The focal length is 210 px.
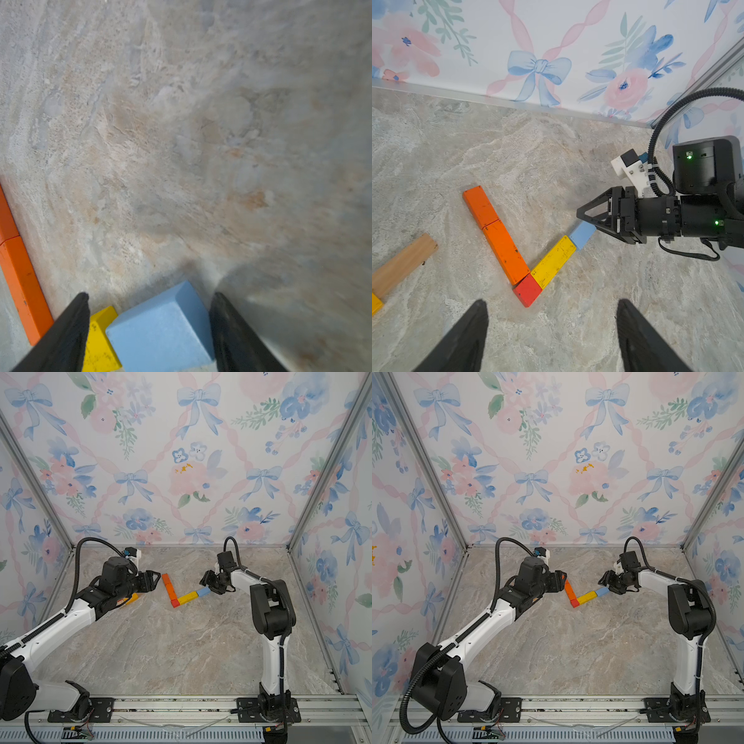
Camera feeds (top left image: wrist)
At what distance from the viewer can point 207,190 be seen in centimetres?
9.5

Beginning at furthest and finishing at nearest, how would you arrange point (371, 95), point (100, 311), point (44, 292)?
point (44, 292)
point (100, 311)
point (371, 95)

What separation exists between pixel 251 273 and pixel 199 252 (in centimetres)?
2.3

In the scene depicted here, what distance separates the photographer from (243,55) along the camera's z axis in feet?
0.267

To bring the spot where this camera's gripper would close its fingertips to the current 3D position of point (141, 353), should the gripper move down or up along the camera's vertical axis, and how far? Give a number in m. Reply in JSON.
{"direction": "down", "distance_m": 0.027}

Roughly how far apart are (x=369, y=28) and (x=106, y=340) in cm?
17.0

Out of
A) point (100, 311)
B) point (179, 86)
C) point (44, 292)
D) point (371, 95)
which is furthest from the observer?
point (44, 292)

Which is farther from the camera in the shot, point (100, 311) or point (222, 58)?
point (100, 311)

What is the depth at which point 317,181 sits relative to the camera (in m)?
0.079

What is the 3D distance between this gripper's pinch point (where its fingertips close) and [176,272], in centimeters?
2.0

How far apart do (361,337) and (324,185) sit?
50 mm

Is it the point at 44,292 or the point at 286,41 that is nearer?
the point at 286,41

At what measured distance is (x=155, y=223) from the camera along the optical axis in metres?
0.109

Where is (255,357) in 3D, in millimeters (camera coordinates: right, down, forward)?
(20, 47, 66)

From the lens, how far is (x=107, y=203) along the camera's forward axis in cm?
12.1

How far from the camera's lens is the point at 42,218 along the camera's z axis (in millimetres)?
153

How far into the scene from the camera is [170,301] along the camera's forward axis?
0.092 metres

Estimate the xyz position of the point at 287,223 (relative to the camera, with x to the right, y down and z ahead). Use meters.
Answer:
(0.036, 0.013, 0.085)

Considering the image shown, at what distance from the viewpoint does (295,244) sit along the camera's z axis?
8.5 cm

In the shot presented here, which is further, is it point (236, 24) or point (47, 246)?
point (47, 246)

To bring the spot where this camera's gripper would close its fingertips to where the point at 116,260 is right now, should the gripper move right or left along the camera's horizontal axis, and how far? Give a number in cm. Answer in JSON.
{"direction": "left", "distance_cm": 2.9}

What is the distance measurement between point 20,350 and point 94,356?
176 mm

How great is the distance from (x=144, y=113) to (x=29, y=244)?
16.1cm

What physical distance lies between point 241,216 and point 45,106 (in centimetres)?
14.1

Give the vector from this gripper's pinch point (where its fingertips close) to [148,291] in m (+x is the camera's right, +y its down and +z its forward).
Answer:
(-0.007, 0.006, 0.025)

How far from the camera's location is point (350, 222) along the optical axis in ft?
0.255

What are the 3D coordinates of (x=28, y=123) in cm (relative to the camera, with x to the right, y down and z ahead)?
(-12.2, -4.4, 14.3)
